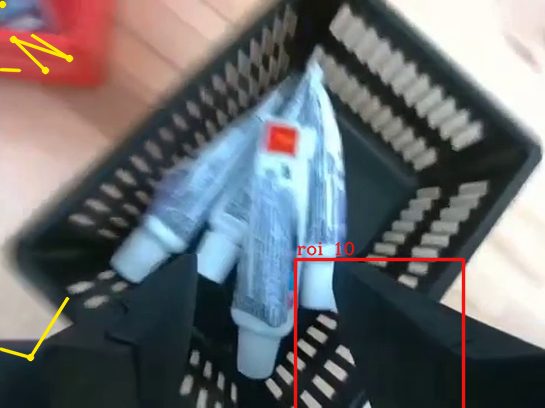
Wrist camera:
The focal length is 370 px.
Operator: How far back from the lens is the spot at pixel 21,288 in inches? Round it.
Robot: 6
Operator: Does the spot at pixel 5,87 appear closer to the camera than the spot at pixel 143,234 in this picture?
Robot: no
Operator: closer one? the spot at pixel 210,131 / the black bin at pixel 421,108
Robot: spot at pixel 210,131
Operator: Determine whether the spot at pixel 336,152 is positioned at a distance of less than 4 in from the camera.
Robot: no
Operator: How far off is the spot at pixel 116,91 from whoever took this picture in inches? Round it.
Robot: 7
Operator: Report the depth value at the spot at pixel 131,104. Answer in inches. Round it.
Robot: 7
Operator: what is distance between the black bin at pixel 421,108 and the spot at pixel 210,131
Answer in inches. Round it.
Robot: 4
